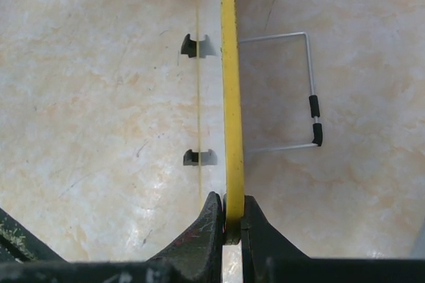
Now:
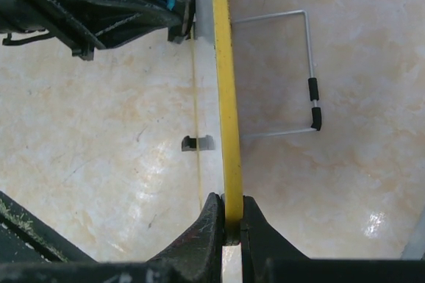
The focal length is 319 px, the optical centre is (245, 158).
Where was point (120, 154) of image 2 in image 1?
[120, 169]
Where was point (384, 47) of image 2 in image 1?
[379, 69]
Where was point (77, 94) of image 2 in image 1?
[81, 110]
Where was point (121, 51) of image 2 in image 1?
[127, 70]
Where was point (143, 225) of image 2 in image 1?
[138, 240]
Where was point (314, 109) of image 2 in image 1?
[315, 125]
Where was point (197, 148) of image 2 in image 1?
[199, 162]
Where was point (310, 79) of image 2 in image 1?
[311, 97]
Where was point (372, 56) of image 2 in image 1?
[368, 77]
